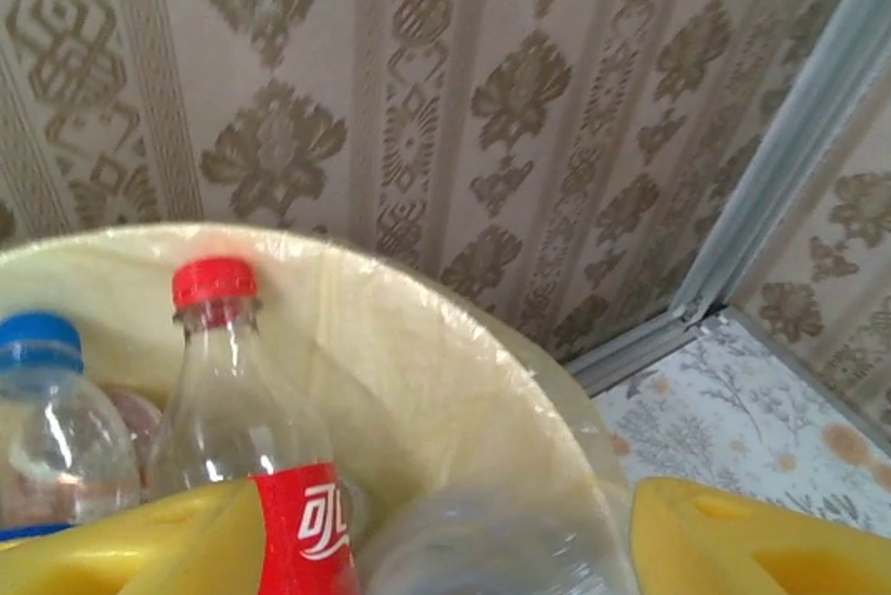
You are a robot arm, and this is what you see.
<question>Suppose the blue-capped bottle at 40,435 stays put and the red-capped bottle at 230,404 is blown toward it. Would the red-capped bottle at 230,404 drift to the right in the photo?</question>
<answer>no</answer>
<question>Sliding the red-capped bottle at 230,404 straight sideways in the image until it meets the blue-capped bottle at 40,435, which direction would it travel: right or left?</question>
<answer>left</answer>
